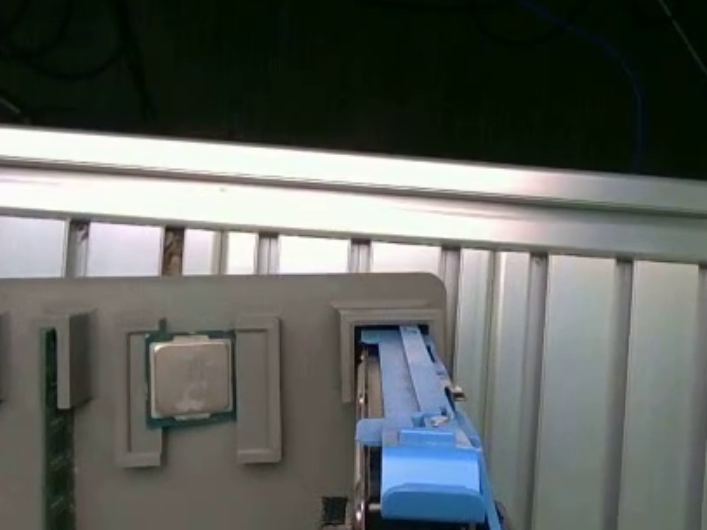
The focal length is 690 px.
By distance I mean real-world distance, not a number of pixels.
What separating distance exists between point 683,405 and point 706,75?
108.5cm

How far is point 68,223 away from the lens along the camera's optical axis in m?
0.30

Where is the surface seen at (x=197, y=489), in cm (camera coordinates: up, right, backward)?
(-9.2, -6.4, -28.4)

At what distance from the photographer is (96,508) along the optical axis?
284 millimetres

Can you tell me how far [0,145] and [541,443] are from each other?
267 mm

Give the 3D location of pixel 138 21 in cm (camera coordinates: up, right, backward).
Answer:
(40.0, -35.3, -113.8)

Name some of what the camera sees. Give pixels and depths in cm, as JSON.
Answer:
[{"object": "disk", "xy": [403, 383], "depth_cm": 18.4}, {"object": "tray", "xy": [19, 306], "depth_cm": 28.3}, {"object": "chip", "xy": [188, 379], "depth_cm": 27.7}]

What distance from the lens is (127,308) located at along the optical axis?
28.2cm

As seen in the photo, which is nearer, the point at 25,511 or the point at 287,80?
the point at 25,511

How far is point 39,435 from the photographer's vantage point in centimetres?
26.1

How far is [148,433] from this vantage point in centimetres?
27.9

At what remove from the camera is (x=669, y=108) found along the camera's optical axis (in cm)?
119.1

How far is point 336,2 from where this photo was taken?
1.16 meters

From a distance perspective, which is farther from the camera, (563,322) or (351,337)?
(563,322)

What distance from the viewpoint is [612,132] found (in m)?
1.19

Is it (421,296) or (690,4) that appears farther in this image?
(690,4)

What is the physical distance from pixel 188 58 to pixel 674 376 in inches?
39.87

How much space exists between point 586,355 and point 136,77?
1.01 m
